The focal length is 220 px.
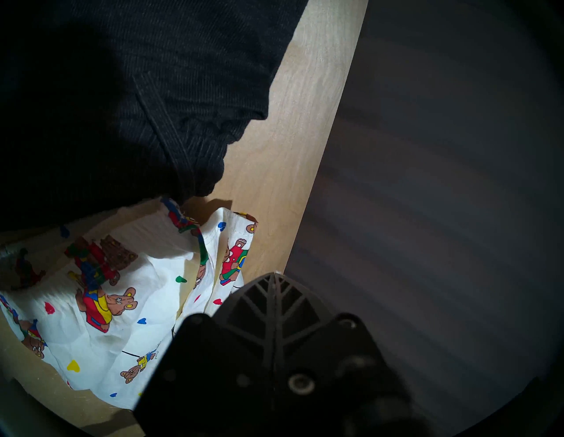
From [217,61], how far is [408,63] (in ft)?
2.358

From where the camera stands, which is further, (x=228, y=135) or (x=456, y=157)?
(x=456, y=157)

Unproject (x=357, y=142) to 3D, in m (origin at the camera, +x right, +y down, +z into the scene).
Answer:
(0.283, -0.262, 0.734)

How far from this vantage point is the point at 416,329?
0.728 meters

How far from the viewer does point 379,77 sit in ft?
2.021

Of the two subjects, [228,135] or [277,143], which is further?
[277,143]

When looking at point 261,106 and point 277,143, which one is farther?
point 277,143

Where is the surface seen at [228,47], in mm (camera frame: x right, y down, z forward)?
(-25, -86, 98)

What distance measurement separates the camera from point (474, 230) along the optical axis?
1.801ft

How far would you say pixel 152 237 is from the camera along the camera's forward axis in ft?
0.351

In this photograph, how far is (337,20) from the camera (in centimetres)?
16.6

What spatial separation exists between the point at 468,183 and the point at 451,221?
0.404 ft

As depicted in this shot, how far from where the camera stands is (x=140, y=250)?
10.6 centimetres

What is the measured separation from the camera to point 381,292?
80.7cm

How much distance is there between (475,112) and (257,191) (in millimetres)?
664

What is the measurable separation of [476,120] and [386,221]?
0.412 m

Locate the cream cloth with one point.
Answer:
[122,305]

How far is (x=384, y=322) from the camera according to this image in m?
0.824
